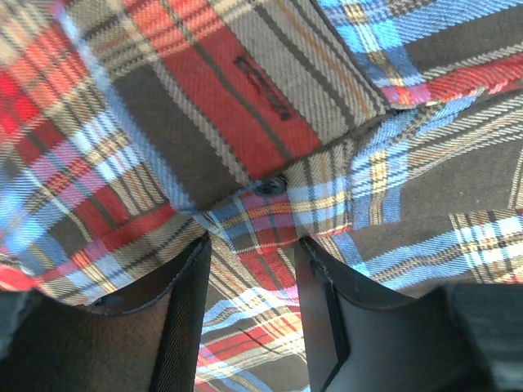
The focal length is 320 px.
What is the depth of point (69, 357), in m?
0.04
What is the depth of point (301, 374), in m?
0.21
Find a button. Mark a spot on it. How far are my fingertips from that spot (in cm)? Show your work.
Where the fingertips would meet: at (255, 237), depth ≈ 14.9 cm
Button: at (270, 184), depth ≈ 11.8 cm
Ahead = object depth - fingertip depth = 11.8 - 14.9 = -3.1 cm
Right of the fingertips ≈ 0.6 cm
Down from the fingertips ≈ -2.3 cm
Straight-line distance = √(ahead² + right² + down²) = √((-3.1)² + 0.6² + (-2.3)²) = 3.9 cm
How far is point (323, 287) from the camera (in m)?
0.09
